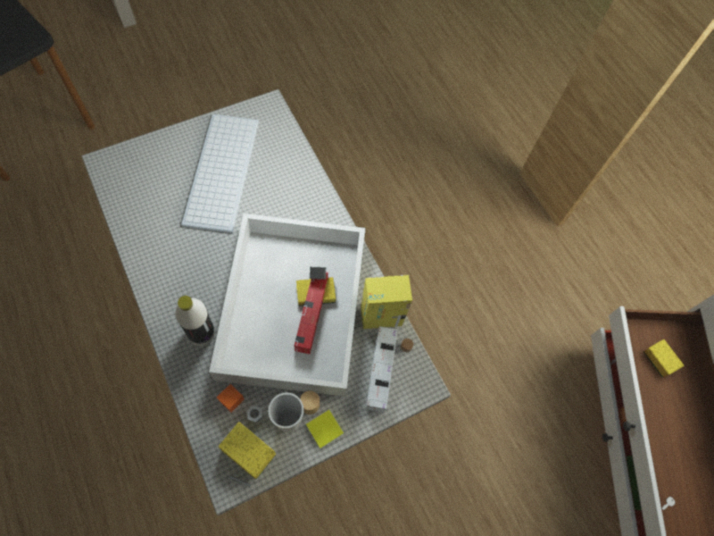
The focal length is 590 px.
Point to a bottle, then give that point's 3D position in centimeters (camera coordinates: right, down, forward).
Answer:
(195, 321), at (-34.4, 11.3, 125.7)

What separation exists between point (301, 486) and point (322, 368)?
2.285 ft

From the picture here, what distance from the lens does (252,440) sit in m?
1.260

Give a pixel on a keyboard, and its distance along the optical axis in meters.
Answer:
(220, 174), 1.568 meters

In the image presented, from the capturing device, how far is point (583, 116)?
1971 mm

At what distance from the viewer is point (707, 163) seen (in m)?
2.540

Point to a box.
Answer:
(386, 301)

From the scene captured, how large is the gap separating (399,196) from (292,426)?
53.21 inches

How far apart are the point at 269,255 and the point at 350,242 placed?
0.676 feet

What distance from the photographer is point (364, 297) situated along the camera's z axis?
1345 millimetres

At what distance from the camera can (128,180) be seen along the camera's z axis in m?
1.562

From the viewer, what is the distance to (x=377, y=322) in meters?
1.394

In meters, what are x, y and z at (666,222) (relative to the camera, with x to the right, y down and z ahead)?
(1.253, -0.183, 2.397)

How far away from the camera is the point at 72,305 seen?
2.094 meters

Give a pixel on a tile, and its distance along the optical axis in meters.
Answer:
[324, 429], 1.313 meters

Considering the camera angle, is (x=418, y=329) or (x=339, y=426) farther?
(x=418, y=329)

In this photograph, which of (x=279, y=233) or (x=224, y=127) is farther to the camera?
(x=224, y=127)

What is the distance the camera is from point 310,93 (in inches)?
101.11

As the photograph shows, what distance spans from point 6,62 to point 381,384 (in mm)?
1660

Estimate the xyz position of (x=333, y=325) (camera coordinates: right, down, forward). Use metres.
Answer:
(-0.057, 0.138, 1.422)

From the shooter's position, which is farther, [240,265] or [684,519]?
[684,519]
